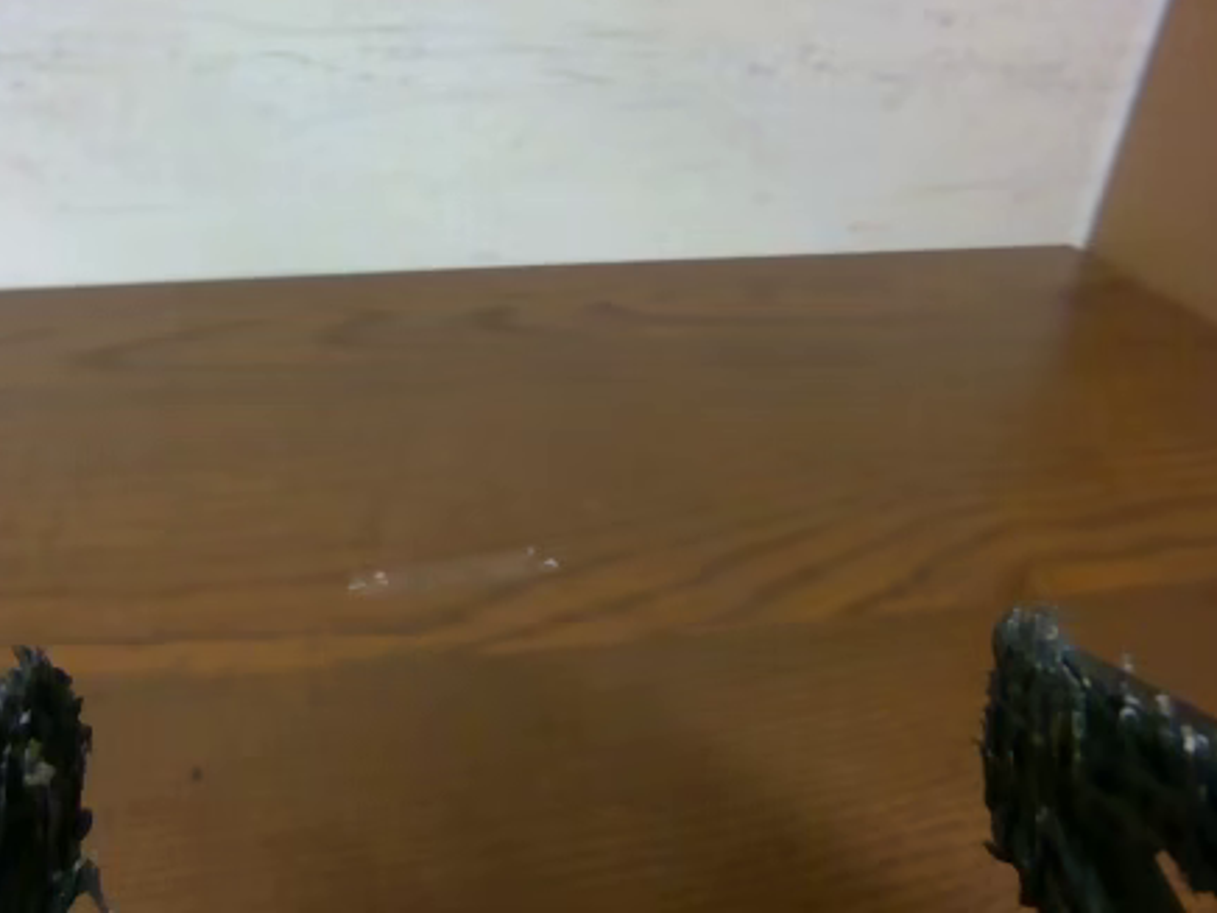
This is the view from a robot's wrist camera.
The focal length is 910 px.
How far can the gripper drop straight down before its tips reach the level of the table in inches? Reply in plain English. The tips are 6.5 inches up.
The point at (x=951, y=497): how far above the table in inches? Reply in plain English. Its height is 0.0 inches.
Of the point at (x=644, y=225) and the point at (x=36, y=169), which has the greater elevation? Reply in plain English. The point at (x=36, y=169) is higher.
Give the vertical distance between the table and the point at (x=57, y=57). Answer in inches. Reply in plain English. Its height is 5.5 inches.
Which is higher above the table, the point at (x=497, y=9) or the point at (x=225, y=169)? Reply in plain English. It's the point at (x=497, y=9).
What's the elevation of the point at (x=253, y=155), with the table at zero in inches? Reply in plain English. Its height is 3.2 inches.
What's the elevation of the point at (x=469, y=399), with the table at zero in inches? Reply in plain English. Its height is 0.0 inches.
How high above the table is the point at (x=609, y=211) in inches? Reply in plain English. It's 1.4 inches up.
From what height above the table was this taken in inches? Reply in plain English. The camera is at 9.6 inches.
